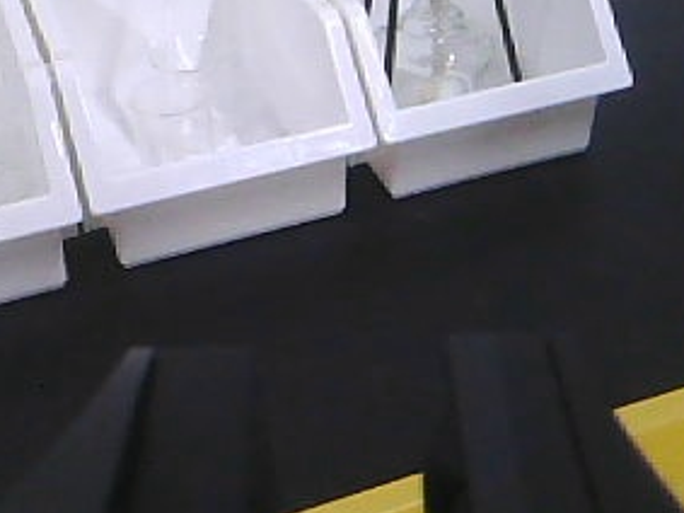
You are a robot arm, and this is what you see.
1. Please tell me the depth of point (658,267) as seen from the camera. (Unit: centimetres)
62.2
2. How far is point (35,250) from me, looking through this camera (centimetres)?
60.6
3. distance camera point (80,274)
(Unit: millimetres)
639
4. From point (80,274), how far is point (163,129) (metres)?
0.142
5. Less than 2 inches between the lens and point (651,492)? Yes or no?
no
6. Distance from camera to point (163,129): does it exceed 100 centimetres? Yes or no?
no
